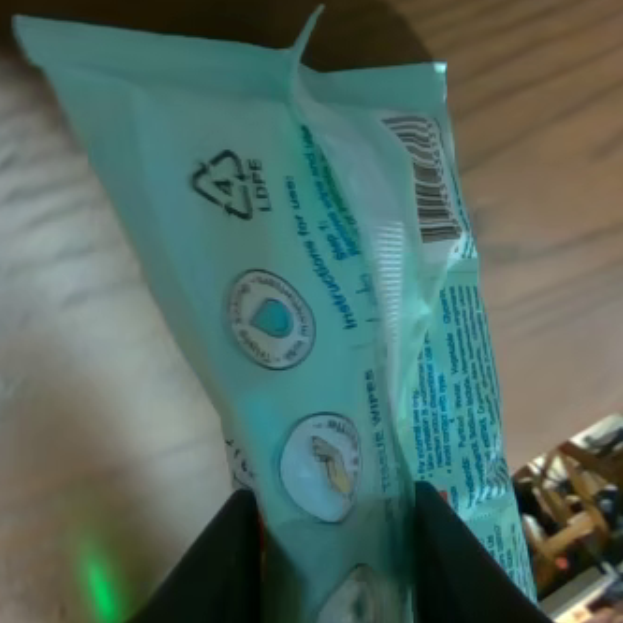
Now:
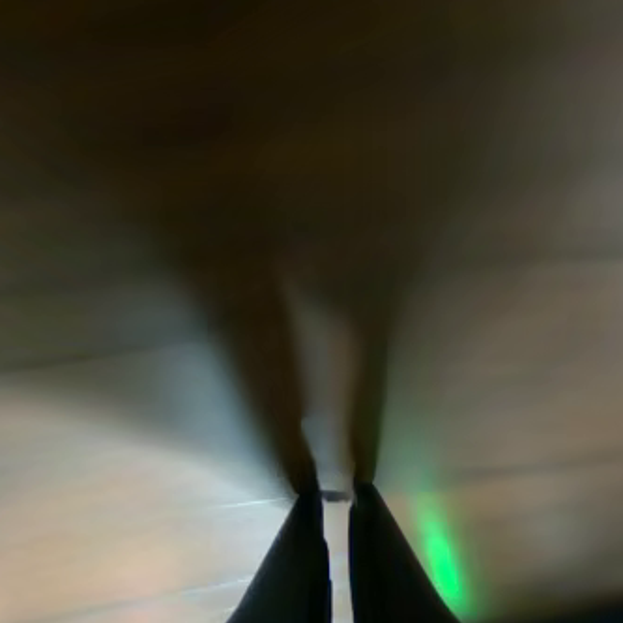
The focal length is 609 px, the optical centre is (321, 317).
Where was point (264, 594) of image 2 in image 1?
on the gripper
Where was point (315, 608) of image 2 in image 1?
on the gripper
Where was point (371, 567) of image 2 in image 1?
on the gripper
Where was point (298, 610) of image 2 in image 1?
on the gripper
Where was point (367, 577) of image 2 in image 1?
on the gripper
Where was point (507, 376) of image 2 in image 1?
out of view
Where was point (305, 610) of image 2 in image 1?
on the gripper
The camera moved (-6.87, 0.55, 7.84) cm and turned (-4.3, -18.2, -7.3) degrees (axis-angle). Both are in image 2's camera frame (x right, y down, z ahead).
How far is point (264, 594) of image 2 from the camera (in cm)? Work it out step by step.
Same point in image 1: it moves with the camera, so can't triangulate
Depth ≈ 6.3 cm
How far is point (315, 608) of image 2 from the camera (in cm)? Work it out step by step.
Same point in image 1: it moves with the camera, so can't triangulate
Depth ≈ 6.2 cm
